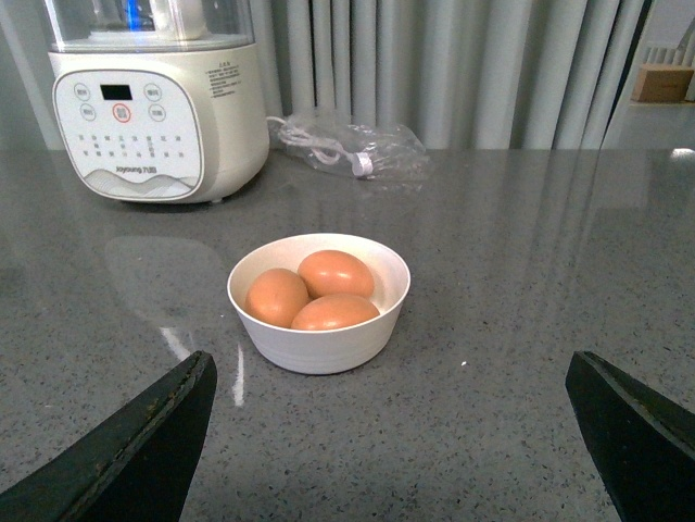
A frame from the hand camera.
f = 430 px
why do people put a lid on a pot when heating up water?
it traps the heat so the water boils faster.
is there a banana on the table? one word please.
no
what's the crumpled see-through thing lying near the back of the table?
a clear plastic bag
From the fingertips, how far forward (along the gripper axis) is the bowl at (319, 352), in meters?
The bowl at (319, 352) is 0.113 metres ahead.
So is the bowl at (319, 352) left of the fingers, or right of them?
From what I can see, left.
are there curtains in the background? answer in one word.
yes
